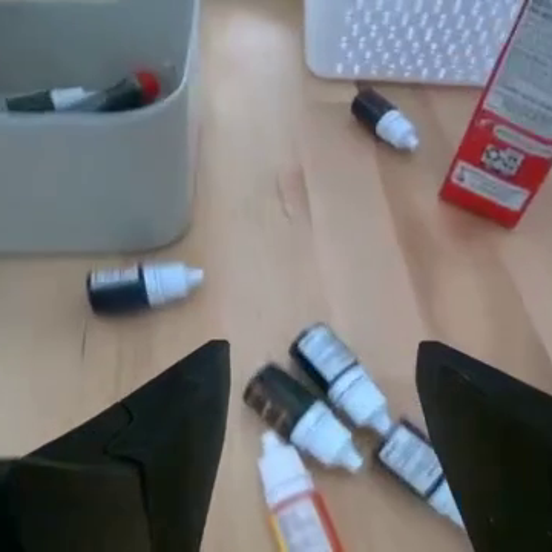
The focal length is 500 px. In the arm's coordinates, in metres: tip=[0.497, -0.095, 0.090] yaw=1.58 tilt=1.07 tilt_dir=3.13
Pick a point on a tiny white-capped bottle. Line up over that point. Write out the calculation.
Tiny white-capped bottle: pixel (302, 526)
Going straight down, the gripper lands at: (303, 480)
Gap right in the picture ≈ -0.001 m
Gap up in the picture ≈ -0.014 m
Picture right, in the arm's axes = (cos(yaw), sin(yaw)) = (cos(1.58), sin(1.58)) = (-0.009, 1.000)
Picture up, in the arm's axes = (-sin(yaw), cos(yaw)) = (-1.000, -0.009)
Move = gap right × picture right + gap up × picture up = -0.001 × (-0.009, 1.000) + (-0.014) × (-1.000, -0.009) = (0.014, -0.001) m
Goal = tip + move = (0.497, -0.095) + (0.014, -0.001) = (0.511, -0.096) m
Length of the move = √(0.014² + (-0.001)²) = 0.014 m
Lined up before the move (within 0.02 m)? 0.014 < 0.02, so yes
